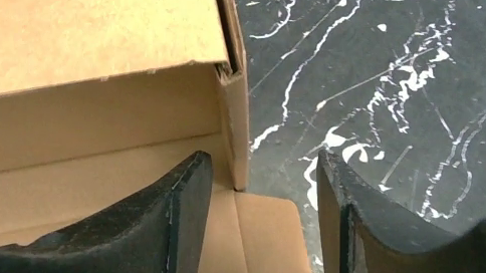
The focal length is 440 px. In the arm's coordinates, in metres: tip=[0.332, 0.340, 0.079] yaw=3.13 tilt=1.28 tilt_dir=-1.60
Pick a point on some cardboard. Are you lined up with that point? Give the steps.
Cardboard: at (21, 163)
Going straight down, the gripper lands at: (257, 198)
Error right in the image ≈ -0.106 m
Error up in the image ≈ 0.013 m
Image right, in the arm's axes = (cos(yaw), sin(yaw)) = (cos(3.13), sin(3.13)) = (-1.000, 0.012)
Image up, in the arm's axes = (-sin(yaw), cos(yaw)) = (-0.012, -1.000)
Move = error right · image right + error up · image up = -0.106 · (-1.000, 0.012) + 0.013 · (-0.012, -1.000) = (0.106, -0.014) m
Target = tip + move = (0.332, 0.340) + (0.106, -0.014) = (0.438, 0.326) m
Distance to move = √(0.106² + (-0.014)²) = 0.107 m
Lined up (within 0.02 m)? 0.107 ≥ 0.02, so no
